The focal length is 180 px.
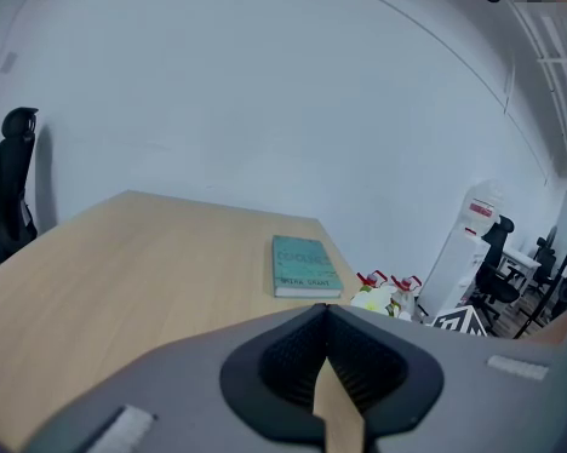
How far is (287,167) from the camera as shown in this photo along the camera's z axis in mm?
868

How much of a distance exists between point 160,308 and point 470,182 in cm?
188.8

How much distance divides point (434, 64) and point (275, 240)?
53.39 inches

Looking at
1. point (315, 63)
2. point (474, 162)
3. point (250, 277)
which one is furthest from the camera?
point (474, 162)

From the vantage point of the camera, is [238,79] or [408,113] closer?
[238,79]

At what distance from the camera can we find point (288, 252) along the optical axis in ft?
1.74

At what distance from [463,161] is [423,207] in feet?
1.66

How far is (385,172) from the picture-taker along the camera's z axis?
0.90m

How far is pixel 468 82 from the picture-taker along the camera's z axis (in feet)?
2.11

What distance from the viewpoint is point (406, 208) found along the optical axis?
1.01 meters

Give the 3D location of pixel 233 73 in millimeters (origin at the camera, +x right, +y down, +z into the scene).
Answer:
(-254, -673, 676)

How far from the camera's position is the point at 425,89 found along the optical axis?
27.46 inches

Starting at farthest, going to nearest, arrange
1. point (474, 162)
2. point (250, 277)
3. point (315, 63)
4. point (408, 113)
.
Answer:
point (474, 162)
point (408, 113)
point (315, 63)
point (250, 277)

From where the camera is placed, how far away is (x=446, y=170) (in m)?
0.91

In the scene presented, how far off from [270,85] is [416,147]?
0.88 metres

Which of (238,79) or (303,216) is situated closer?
(238,79)

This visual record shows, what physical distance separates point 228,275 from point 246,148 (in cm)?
60.9

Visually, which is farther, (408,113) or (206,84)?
(408,113)

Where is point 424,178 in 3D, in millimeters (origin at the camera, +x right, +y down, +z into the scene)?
(895, -311, 931)

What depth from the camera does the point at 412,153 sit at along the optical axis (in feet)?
2.83

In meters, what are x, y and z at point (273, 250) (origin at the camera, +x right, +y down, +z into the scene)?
(-0.031, 0.069, 0.541)

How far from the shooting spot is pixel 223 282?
42.1cm

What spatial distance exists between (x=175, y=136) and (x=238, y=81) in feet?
1.24
